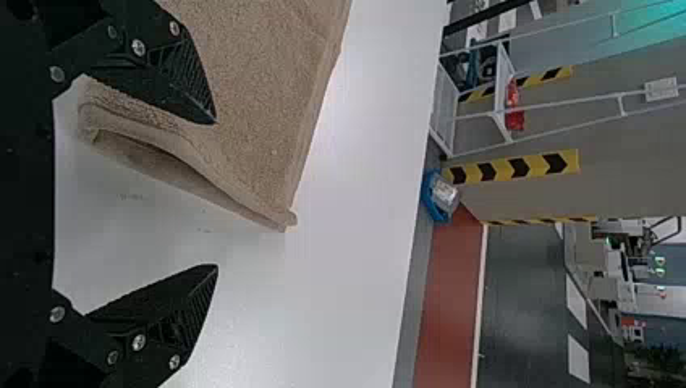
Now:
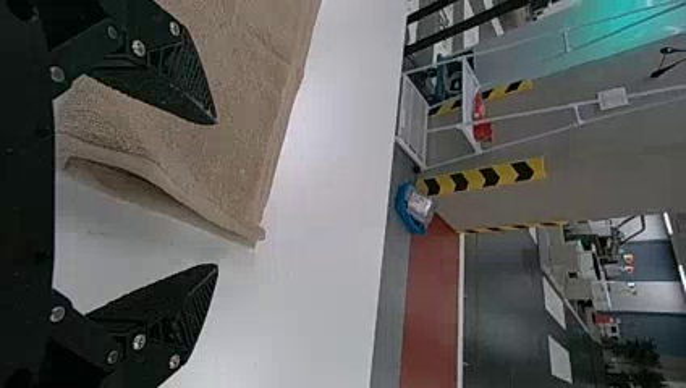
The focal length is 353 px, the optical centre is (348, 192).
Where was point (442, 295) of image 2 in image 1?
[462, 285]
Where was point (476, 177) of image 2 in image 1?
[505, 167]
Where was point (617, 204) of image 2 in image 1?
[654, 203]
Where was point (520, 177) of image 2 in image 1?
[551, 169]
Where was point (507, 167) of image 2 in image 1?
[538, 158]
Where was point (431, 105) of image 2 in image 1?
[461, 92]
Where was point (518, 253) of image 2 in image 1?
[542, 248]
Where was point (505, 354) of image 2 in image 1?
[522, 349]
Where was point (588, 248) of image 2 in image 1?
[616, 247]
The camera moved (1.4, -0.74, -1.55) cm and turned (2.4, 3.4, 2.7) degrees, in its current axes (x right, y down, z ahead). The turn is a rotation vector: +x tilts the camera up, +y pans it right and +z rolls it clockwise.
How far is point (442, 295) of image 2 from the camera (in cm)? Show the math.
Match in image 1: (462, 285)
Lens distortion: small
With the camera's turn undone = (462, 285) rotated by (-2.4, -3.4, -2.7) degrees = (445, 294)
Parallax in x = 445 - 442 = 3 px, too small to triangulate
Depth: about 258.0 cm
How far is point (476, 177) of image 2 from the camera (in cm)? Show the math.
Match in image 1: (505, 167)
Lens distortion: small
With the camera's turn undone = (505, 167) rotated by (-2.4, -3.4, -2.7) degrees = (479, 176)
Parallax in x = 479 - 476 = 3 px, too small to triangulate
Depth: about 221.9 cm
